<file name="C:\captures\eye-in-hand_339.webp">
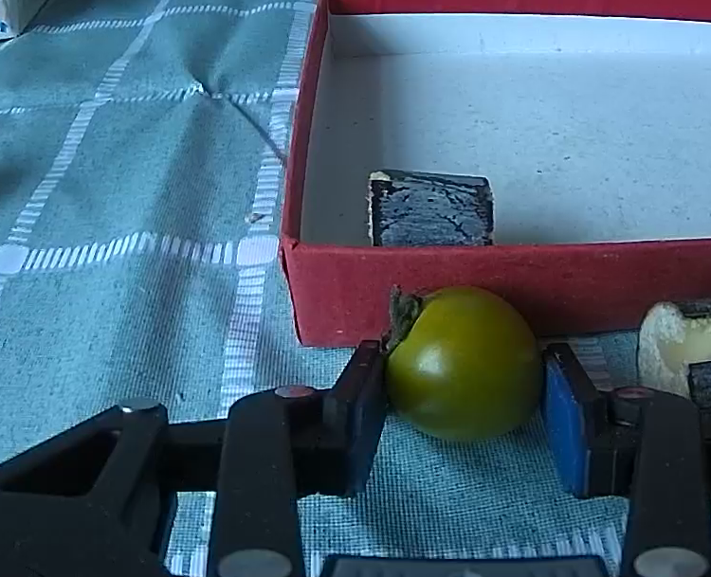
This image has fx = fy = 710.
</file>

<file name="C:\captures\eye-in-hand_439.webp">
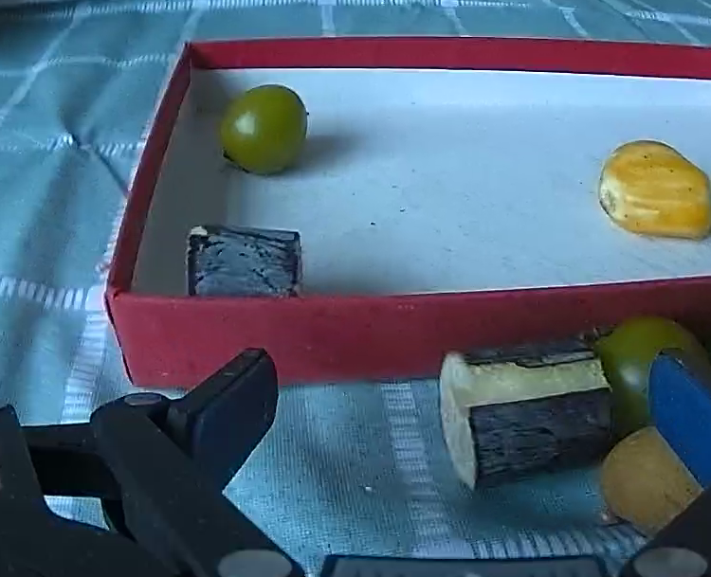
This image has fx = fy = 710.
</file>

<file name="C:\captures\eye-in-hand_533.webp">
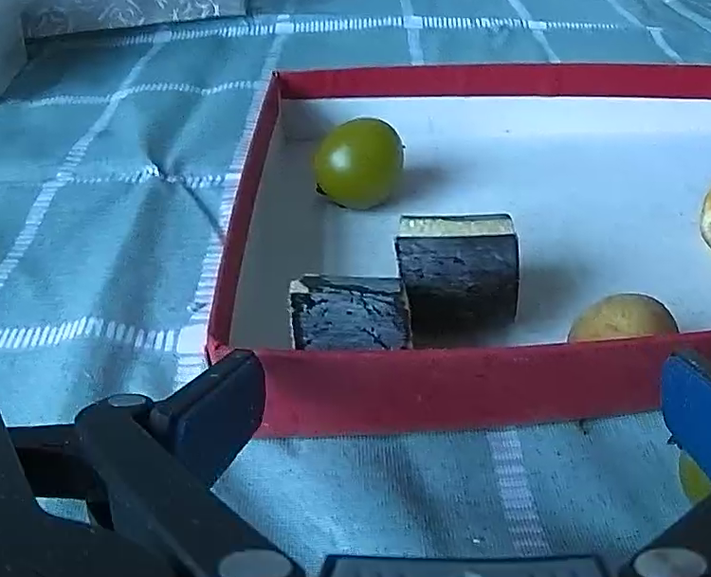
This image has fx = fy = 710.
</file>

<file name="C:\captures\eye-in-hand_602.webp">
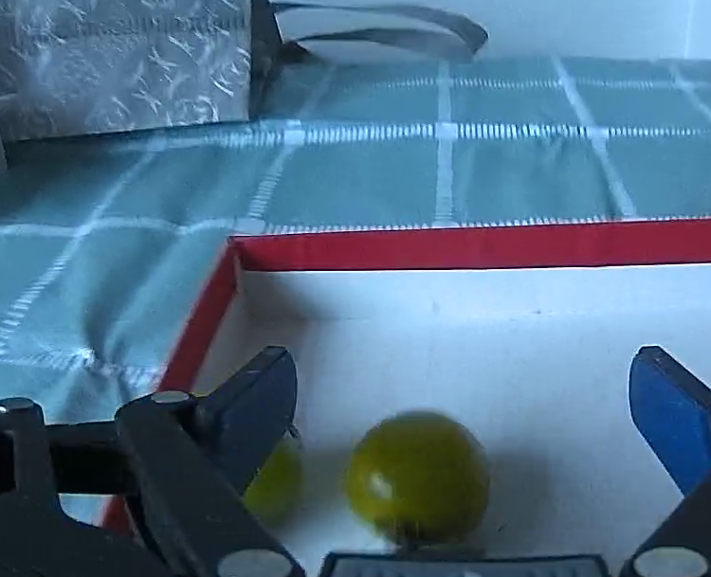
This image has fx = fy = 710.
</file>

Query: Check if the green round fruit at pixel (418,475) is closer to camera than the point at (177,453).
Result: No.
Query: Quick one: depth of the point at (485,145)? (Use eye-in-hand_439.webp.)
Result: 30.6 cm.
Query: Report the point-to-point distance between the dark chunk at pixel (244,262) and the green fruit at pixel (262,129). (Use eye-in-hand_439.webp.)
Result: 9.9 cm.
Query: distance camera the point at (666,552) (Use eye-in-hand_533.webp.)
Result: 6.3 cm.
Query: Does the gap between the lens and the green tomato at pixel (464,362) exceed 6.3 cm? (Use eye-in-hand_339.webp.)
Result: Yes.
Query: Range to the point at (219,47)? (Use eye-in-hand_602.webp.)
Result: 42.6 cm.
